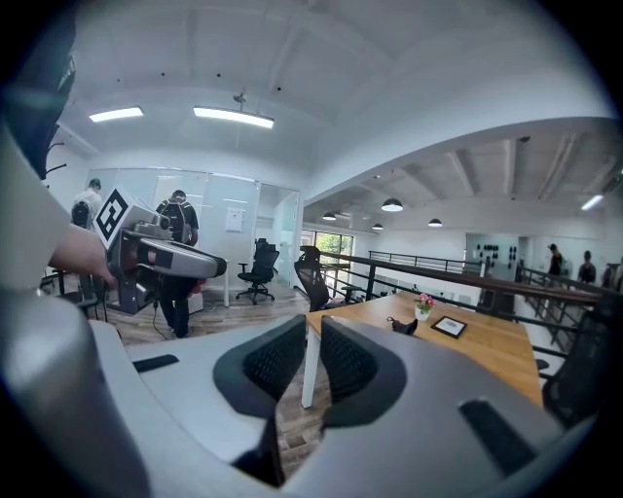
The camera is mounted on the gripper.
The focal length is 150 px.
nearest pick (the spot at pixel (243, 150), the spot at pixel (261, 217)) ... spot at pixel (243, 150)
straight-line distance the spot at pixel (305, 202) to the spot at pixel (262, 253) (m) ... 1.56
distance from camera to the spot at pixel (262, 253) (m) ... 2.95
